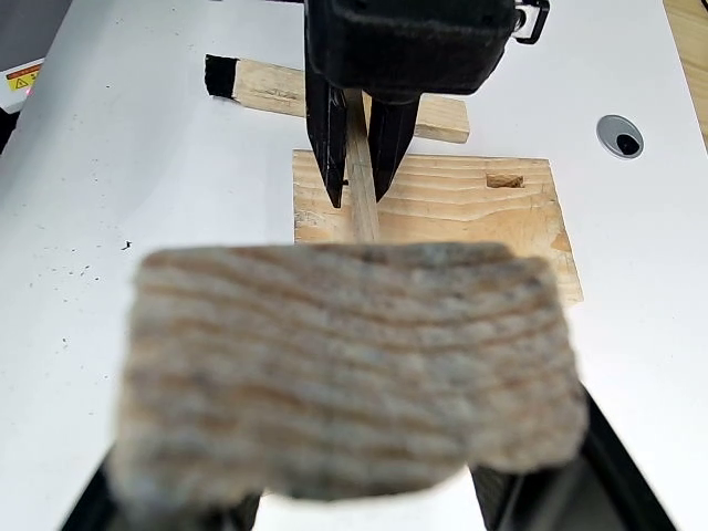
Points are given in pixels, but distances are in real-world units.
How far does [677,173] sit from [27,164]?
2.005 feet

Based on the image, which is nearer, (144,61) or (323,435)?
(323,435)

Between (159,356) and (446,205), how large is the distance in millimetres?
261

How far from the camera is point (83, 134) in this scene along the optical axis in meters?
0.28

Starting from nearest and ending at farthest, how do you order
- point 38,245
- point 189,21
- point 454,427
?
point 454,427, point 38,245, point 189,21

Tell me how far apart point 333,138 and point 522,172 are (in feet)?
0.69

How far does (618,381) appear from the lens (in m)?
0.28

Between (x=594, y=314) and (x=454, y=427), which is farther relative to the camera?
(x=594, y=314)

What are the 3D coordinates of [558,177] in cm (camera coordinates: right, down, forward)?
(19.5, -9.9, 33.2)

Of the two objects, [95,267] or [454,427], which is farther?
[95,267]

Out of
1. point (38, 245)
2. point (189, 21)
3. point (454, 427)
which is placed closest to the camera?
point (454, 427)

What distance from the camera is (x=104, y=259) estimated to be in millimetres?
250

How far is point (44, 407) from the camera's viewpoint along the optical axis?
217mm

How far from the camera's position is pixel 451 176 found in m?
0.29

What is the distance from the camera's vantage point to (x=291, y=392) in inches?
2.52

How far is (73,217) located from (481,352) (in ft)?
1.03

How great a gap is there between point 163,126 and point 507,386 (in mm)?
337

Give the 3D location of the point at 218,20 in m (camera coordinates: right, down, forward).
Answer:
(-0.141, -0.255, 0.332)

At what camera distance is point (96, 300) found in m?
0.24

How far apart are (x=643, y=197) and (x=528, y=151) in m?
0.13

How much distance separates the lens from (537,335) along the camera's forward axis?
0.06 meters

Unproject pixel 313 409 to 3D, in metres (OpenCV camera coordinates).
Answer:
(-0.009, 0.025, 0.063)

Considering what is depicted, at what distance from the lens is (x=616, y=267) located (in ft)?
1.02
